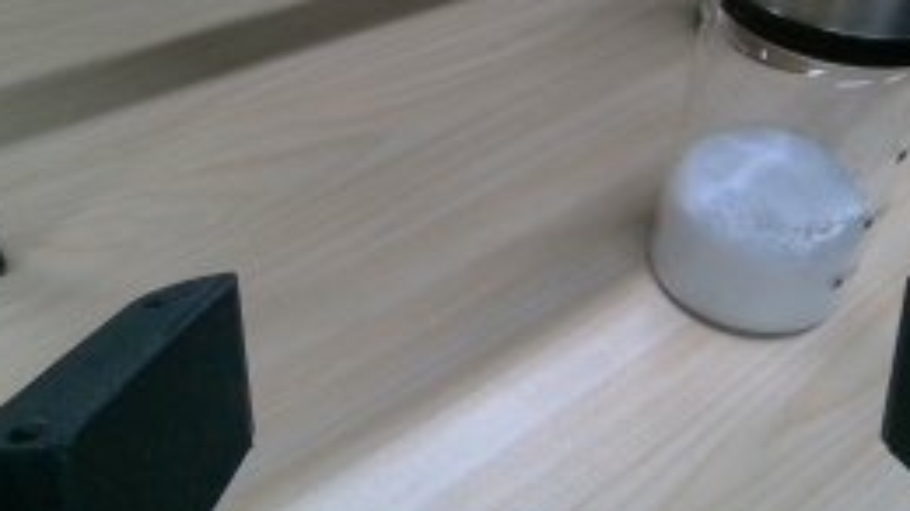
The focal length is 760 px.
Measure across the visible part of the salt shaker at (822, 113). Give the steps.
Real span ~ 5.0 cm
Edges: (695, 66), (908, 146)
Apparent span = sqrt((908 - 695)**2 + (146 - 66)**2) = 228 px
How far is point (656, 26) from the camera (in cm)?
32.8
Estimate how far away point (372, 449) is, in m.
0.169
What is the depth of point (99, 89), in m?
0.271
